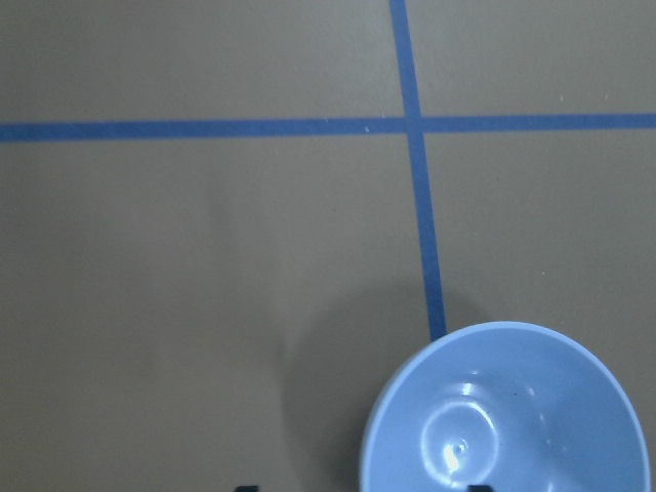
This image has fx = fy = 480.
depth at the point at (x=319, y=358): 25 cm
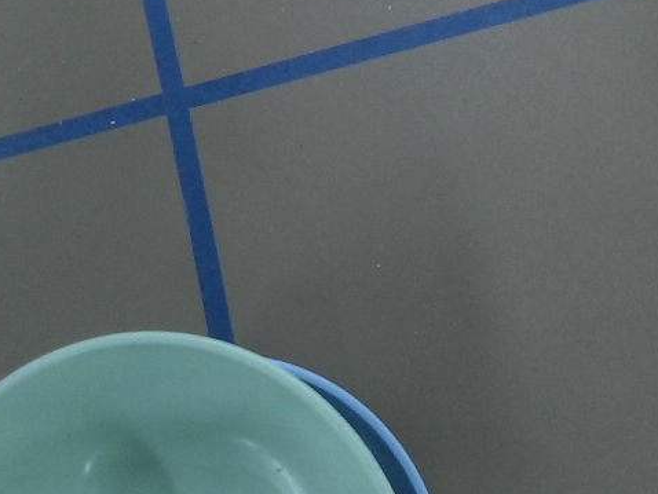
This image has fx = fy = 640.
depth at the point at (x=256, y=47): 28 cm
